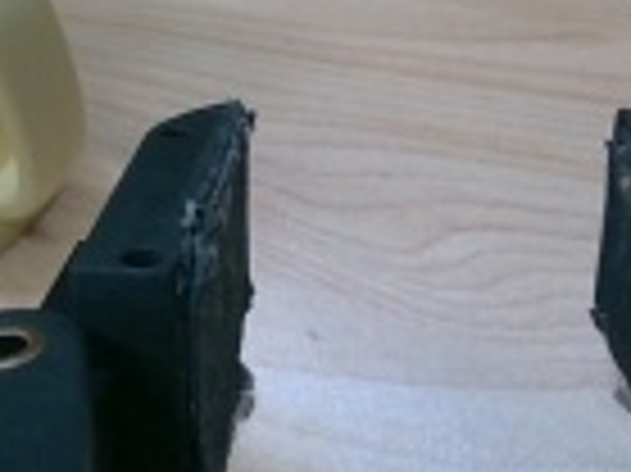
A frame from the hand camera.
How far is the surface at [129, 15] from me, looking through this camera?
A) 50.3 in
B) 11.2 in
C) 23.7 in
B)
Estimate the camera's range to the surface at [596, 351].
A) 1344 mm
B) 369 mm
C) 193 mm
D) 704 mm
C)
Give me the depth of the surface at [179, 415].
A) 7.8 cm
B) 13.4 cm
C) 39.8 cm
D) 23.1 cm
A)
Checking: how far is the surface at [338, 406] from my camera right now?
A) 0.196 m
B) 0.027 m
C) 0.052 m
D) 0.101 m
A)
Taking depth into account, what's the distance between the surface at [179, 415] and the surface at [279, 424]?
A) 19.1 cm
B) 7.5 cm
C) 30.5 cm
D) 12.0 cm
D)
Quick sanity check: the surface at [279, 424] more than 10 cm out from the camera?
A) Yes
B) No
A)
